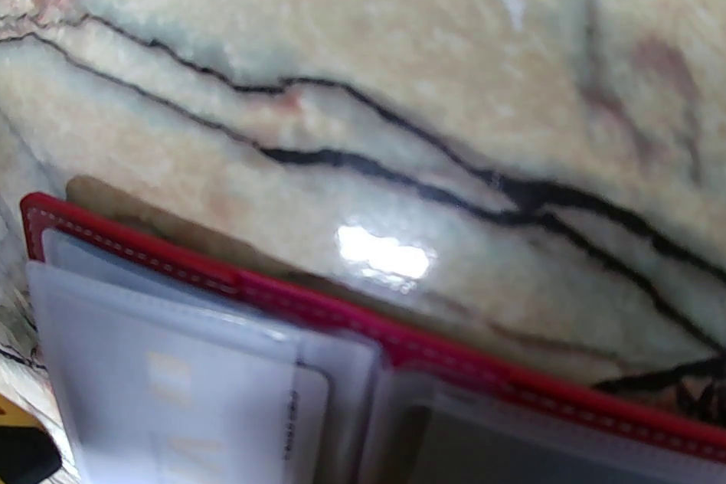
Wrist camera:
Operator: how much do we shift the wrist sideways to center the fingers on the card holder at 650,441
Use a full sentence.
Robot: The lateral shift required before the jaws line up with the card holder at 650,441 is 4.3 centimeters to the right.
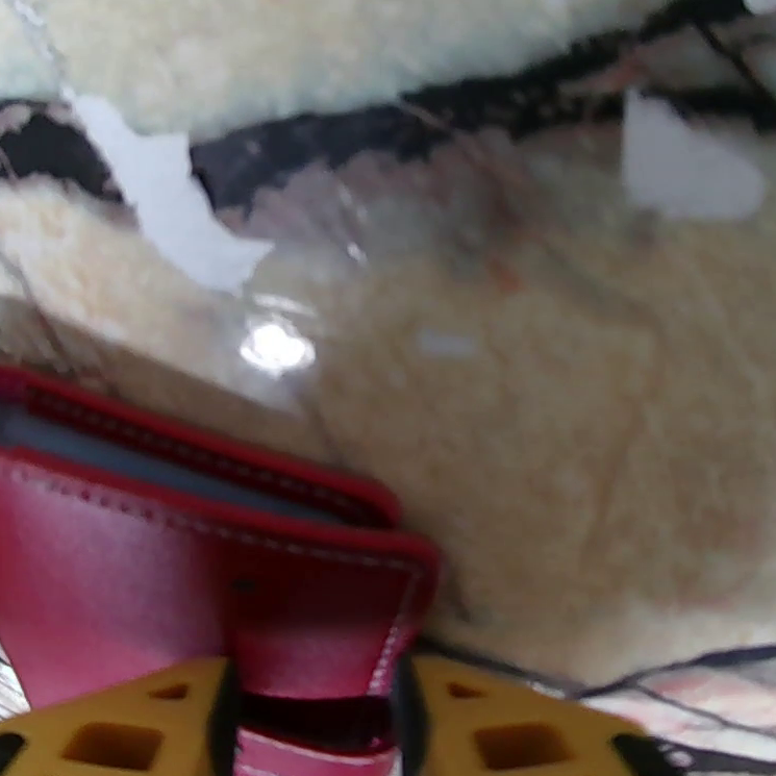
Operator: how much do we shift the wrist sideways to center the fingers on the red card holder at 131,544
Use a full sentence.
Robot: The lateral shift required before the jaws line up with the red card holder at 131,544 is 2.7 centimeters to the left.
